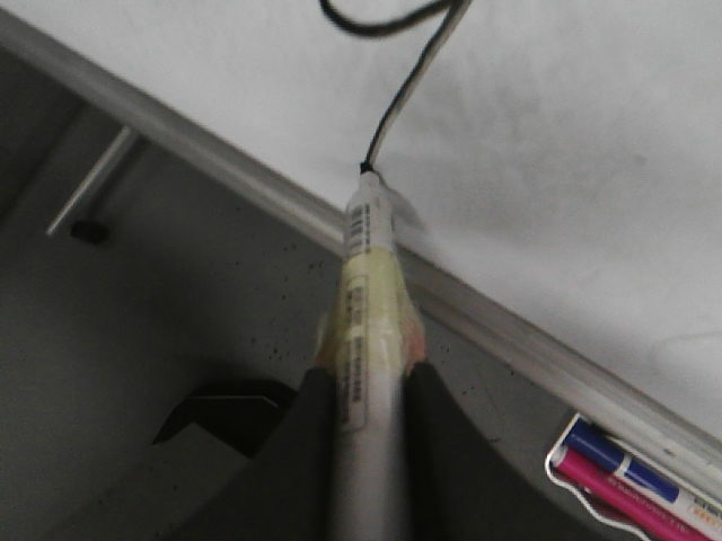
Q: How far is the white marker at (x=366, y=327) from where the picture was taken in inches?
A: roughly 4.7 inches
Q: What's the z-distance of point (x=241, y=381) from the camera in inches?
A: roughly 42.2 inches
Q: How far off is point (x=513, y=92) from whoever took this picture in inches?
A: roughly 5.7 inches
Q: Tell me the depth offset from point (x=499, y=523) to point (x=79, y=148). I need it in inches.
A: roughly 46.2 inches
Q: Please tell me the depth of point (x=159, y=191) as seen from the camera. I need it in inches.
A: roughly 46.8 inches
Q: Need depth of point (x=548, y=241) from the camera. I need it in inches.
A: roughly 6.4 inches
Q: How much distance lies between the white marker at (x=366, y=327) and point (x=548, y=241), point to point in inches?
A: roughly 2.8 inches
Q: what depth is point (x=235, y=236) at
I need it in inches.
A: roughly 44.8 inches
